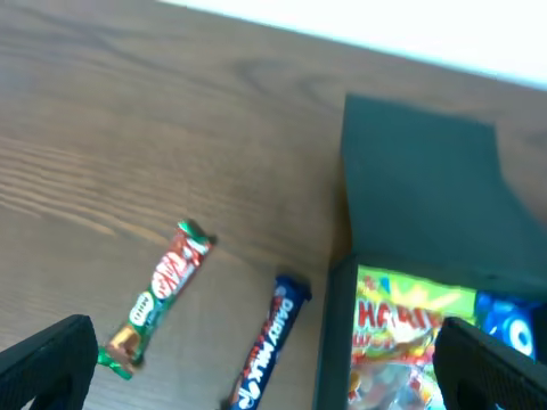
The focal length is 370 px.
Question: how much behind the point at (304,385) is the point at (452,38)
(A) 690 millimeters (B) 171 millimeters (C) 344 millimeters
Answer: B

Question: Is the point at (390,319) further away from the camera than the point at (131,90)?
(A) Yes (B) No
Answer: B

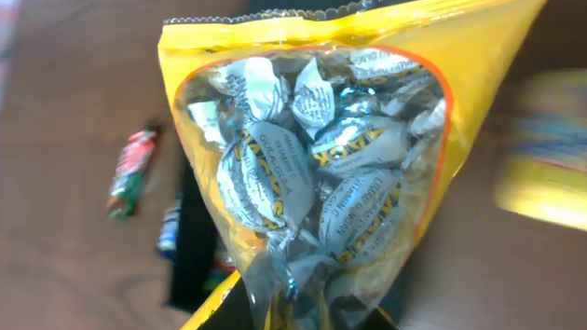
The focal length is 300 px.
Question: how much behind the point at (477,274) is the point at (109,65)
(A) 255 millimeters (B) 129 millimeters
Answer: A

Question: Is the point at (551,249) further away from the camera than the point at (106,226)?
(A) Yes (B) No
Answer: B

